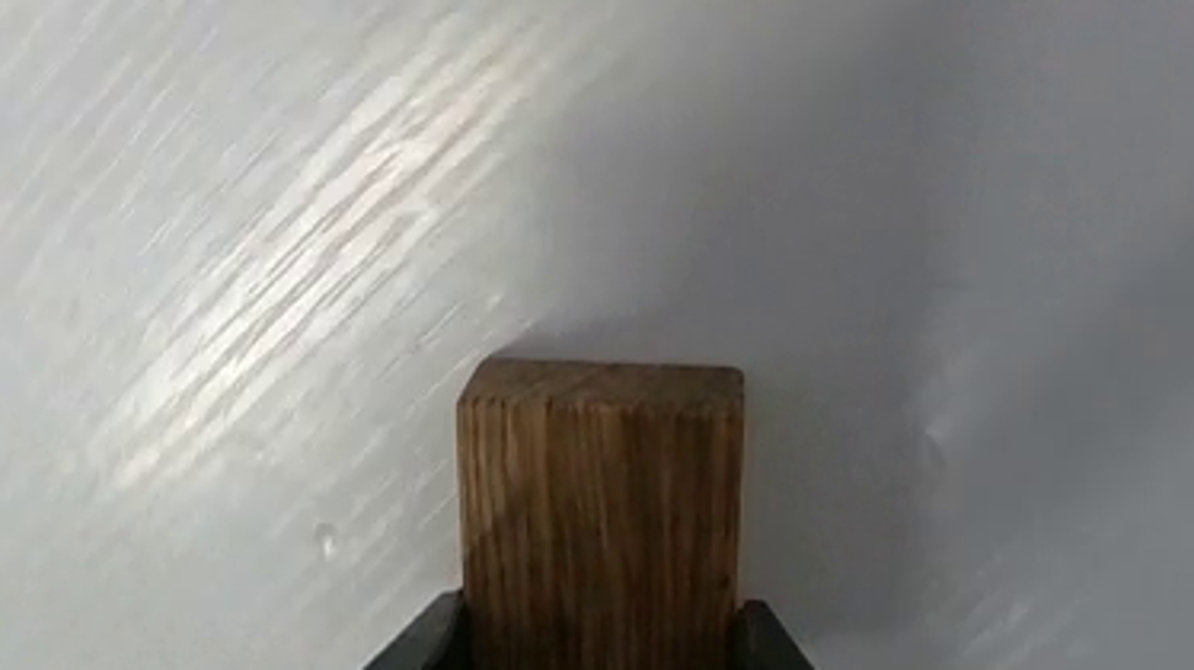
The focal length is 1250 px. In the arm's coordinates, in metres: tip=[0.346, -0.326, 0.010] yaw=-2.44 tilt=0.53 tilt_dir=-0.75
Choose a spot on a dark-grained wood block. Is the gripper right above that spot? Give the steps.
Dark-grained wood block: at (601, 604)
Going straight down, the gripper lands at: (603, 615)
Gap right in the picture ≈ 0.001 m
Gap up in the picture ≈ 0.009 m
Picture right, in the arm's axes = (cos(yaw), sin(yaw)) = (cos(-2.44), sin(-2.44)) = (-0.764, -0.645)
Picture up, in the arm's axes = (-sin(yaw), cos(yaw)) = (0.645, -0.764)
Move = gap right * picture right + gap up * picture up = 0.001 * (-0.764, -0.645) + 0.009 * (0.645, -0.764) = (0.005, -0.008) m
Goal = tip + move = (0.346, -0.326) + (0.005, -0.008) = (0.351, -0.334) m
Length of the move = sqrt(0.005^2 + (-0.008)^2) = 0.009 m
Lined up (within 0.02 m)? 0.009 < 0.02, so yes
